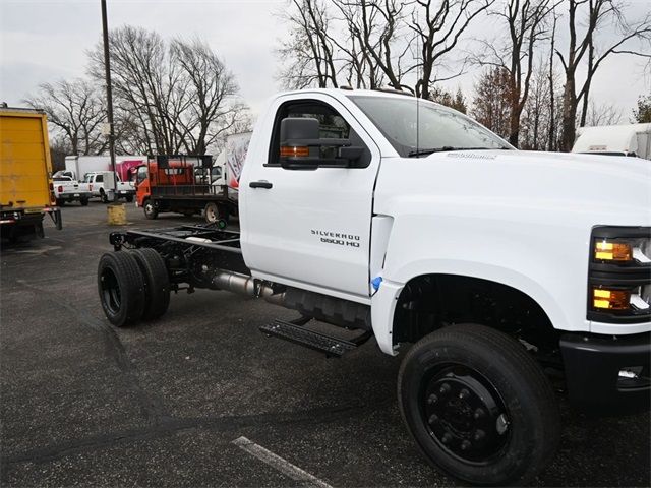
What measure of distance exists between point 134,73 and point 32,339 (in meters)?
52.7

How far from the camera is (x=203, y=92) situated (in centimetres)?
5284

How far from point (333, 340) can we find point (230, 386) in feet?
3.65

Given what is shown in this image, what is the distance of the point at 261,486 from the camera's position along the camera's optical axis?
269 centimetres

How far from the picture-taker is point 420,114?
3.66 metres

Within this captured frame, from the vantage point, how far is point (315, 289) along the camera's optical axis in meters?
3.54

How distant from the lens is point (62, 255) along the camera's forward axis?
36.0ft

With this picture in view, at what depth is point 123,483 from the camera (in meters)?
2.75

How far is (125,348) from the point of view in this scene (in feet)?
16.0

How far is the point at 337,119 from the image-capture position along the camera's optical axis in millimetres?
3475

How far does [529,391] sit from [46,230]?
56.4 feet

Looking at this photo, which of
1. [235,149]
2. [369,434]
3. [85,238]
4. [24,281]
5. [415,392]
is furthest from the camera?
[235,149]

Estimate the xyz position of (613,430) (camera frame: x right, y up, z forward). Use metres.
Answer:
(1.89, -1.22, 3.21)

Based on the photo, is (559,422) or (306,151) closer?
(559,422)

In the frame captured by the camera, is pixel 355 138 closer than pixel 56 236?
Yes

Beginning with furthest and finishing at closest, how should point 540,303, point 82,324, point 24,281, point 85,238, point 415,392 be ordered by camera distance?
point 85,238
point 24,281
point 82,324
point 415,392
point 540,303

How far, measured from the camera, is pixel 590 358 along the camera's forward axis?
2.12 m

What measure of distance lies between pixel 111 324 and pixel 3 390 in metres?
1.67

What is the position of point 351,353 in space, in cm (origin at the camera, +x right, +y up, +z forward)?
(25, -104, 464)

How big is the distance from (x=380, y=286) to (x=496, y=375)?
2.73 ft

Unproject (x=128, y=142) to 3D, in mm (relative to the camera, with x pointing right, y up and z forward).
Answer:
(-23593, 12132, 58719)

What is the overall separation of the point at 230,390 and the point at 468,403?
207cm

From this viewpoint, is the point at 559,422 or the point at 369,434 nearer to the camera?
the point at 559,422
